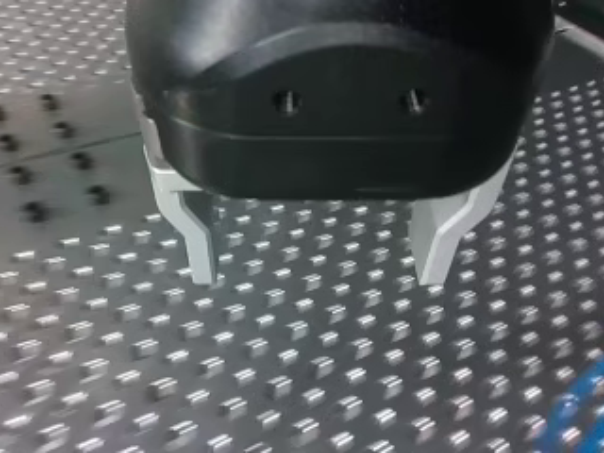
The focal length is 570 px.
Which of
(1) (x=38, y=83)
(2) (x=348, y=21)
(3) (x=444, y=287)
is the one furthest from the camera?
(1) (x=38, y=83)

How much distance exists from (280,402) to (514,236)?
0.524 feet

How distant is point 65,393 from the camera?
8.21 inches

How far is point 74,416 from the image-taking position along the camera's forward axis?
203 mm

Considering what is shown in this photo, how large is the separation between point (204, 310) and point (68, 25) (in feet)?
0.902

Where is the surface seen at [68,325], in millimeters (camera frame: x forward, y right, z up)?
(230, -95, -40)

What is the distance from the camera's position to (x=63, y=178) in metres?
0.293

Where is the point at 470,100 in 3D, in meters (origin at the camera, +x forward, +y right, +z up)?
(0.078, 0.022, 0.017)

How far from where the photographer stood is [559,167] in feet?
1.166

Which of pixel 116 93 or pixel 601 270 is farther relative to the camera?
pixel 116 93

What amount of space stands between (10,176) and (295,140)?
0.254 metres

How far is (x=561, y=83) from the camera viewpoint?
432 mm

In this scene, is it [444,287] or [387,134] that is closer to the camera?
[387,134]

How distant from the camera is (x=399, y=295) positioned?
0.265 metres

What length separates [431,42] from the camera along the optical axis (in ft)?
0.234

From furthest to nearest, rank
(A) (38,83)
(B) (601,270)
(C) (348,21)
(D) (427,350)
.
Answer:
(A) (38,83) → (B) (601,270) → (D) (427,350) → (C) (348,21)

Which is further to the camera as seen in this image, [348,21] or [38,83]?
[38,83]

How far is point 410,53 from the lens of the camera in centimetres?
7.2

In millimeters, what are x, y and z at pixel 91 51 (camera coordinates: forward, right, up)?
(387, -143, 118)

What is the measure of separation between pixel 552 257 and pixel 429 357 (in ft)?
0.334

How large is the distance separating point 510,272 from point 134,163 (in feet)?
0.661

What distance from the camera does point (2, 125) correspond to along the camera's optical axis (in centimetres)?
31.8

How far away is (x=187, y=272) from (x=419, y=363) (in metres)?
0.108
